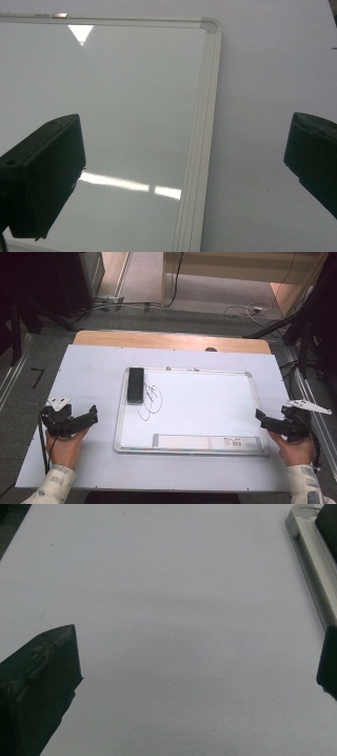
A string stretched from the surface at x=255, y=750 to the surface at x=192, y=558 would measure 0.146 m.
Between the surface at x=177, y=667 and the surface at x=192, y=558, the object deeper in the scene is the surface at x=192, y=558.
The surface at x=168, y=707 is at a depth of 0.142 m.
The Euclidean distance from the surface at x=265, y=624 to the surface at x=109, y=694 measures 0.113 m.
